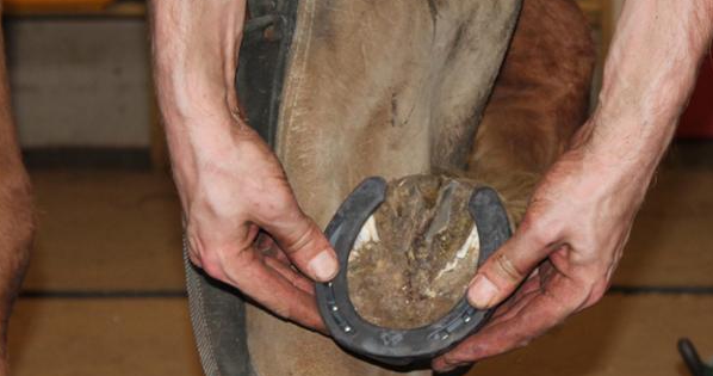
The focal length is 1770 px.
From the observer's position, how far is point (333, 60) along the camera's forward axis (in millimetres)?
1746

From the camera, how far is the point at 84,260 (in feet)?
13.0

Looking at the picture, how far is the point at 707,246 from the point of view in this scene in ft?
13.0

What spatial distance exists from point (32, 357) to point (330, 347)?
155 cm

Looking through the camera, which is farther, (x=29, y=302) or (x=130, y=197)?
(x=130, y=197)

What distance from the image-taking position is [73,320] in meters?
3.45

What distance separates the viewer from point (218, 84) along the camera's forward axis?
1550 millimetres

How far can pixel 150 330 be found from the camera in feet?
11.1

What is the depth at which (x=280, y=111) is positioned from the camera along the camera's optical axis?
1740 mm

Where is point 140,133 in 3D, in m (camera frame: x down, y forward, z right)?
(-0.16, 5.19, -0.63)

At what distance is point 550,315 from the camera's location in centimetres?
156

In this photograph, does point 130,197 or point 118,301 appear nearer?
point 118,301

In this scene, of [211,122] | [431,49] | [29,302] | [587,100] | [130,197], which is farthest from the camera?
[130,197]

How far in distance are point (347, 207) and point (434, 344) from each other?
0.15 metres

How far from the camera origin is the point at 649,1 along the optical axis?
1.48m

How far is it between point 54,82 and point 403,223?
3.67 m

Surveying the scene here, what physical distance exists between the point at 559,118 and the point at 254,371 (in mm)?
517

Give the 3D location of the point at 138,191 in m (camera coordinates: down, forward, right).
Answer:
(0.01, 4.77, -0.58)

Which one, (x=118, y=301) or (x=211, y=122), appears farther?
(x=118, y=301)

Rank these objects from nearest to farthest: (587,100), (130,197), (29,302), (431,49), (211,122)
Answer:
(211,122) → (431,49) → (587,100) → (29,302) → (130,197)

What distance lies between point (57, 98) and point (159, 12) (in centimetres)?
370

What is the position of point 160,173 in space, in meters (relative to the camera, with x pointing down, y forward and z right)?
(-0.04, 4.99, -0.55)

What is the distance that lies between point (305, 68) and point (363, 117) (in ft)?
0.25
